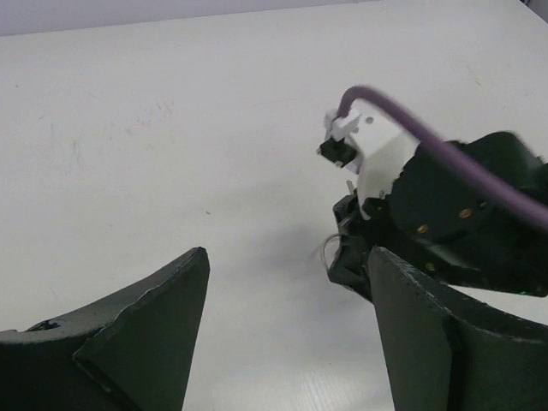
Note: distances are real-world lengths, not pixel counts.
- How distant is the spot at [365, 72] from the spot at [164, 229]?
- 16.9 inches
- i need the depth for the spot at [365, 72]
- 25.1 inches
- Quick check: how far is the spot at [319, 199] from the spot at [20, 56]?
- 21.1 inches
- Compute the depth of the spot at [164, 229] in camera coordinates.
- 17.7 inches
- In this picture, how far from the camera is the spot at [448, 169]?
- 7.2 inches
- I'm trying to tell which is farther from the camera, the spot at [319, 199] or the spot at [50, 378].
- The spot at [319, 199]
